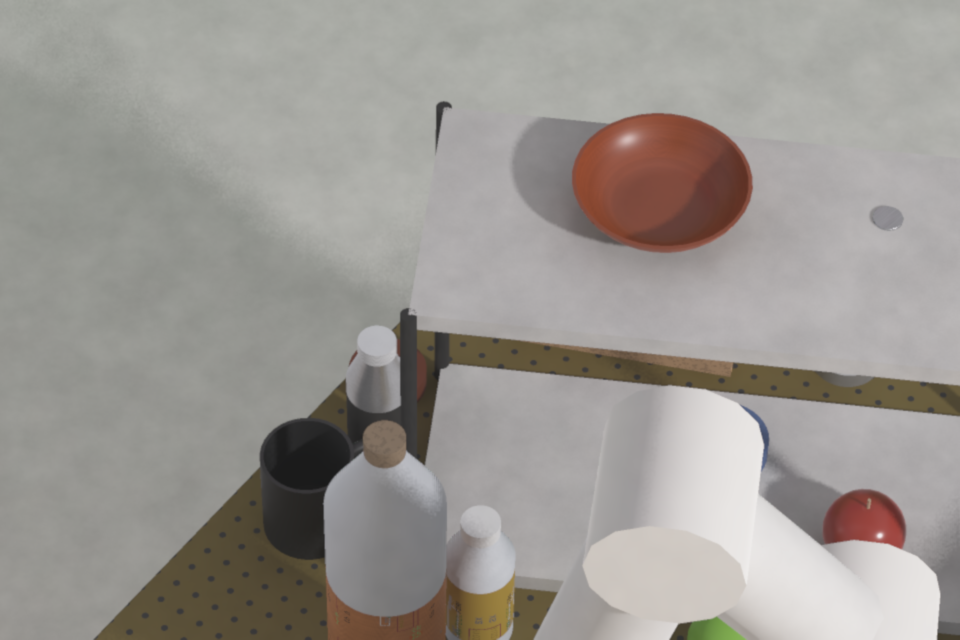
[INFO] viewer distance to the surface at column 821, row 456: 2.89 m
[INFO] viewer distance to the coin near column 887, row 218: 2.64 m
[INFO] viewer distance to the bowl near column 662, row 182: 2.65 m
